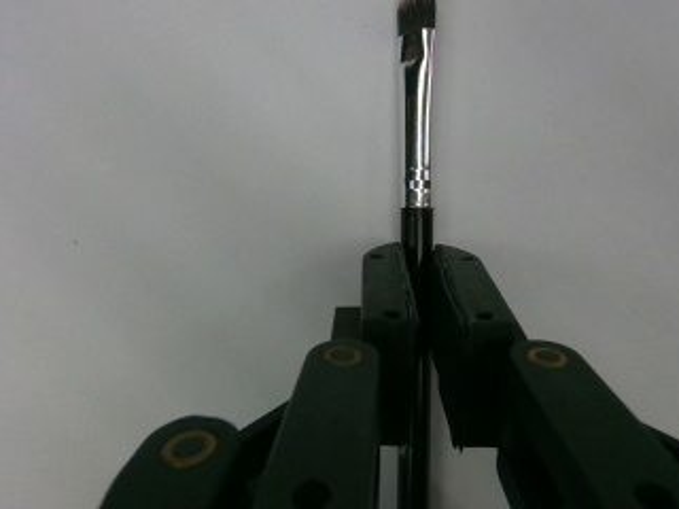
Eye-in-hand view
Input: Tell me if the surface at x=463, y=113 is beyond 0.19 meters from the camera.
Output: no
